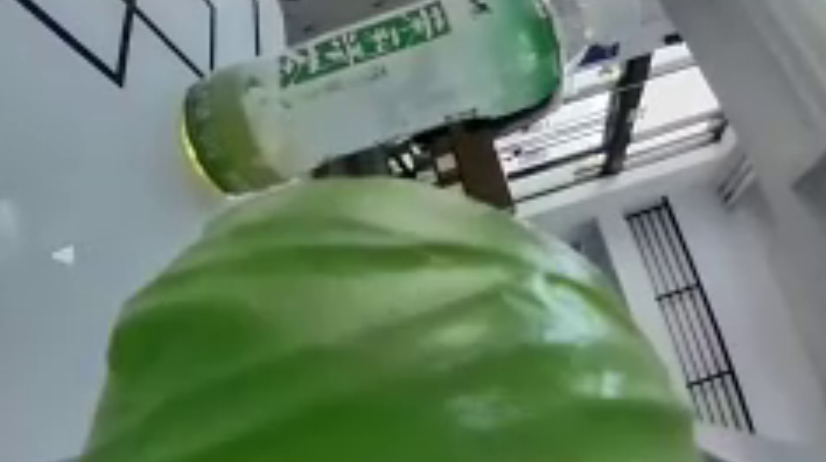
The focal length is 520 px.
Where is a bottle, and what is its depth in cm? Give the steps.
Position in the image: (481, 54)
Opposite edges: (392, 12), (434, 127)
Apparent span = sqrt((434 - 392)**2 + (127 - 12)**2) = 122 px
Actual span ~ 5.7 cm
Depth = focal length * actual span / apparent span = 520 * 5.7 / 122 = 24.3 cm
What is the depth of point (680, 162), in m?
5.627
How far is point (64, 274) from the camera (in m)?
0.147
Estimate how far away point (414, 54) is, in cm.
22.7
